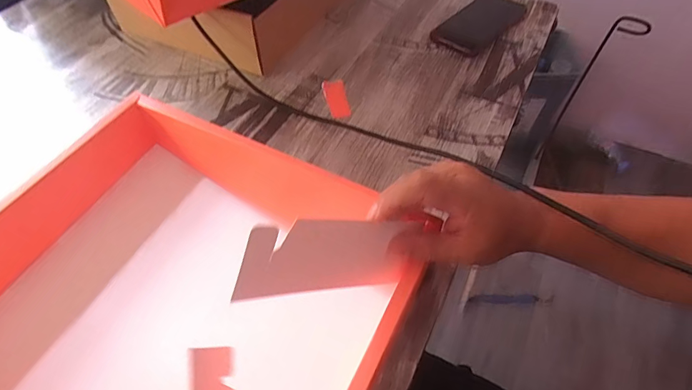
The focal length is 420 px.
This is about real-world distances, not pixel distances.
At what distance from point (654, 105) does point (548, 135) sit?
0.976ft

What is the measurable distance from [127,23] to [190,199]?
1.129ft

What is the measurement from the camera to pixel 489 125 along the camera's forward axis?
1.689 ft

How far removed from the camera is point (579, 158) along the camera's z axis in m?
1.38

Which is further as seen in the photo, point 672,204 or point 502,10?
point 502,10

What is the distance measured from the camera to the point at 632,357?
96.9cm

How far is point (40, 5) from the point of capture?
2.241ft

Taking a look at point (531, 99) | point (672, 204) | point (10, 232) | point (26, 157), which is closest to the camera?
point (672, 204)

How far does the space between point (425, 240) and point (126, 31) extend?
1.869ft

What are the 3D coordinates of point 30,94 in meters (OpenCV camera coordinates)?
(-0.406, -0.130, 0.538)

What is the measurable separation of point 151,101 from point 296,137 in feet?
0.53

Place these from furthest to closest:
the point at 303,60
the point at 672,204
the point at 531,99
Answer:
the point at 531,99, the point at 303,60, the point at 672,204

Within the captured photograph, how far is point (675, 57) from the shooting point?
100.8 cm

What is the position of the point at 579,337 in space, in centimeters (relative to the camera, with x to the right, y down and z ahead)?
(57.1, 34.9, 102.1)

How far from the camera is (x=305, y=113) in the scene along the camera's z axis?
52.1cm

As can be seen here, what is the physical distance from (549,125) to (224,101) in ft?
3.87

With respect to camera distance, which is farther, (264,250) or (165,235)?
(165,235)

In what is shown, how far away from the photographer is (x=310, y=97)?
0.55m

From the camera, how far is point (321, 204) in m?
0.39

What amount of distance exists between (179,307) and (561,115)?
4.284 feet

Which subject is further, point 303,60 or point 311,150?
point 303,60

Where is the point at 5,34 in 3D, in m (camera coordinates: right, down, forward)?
(-0.520, -0.246, 0.639)

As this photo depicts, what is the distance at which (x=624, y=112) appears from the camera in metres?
1.25
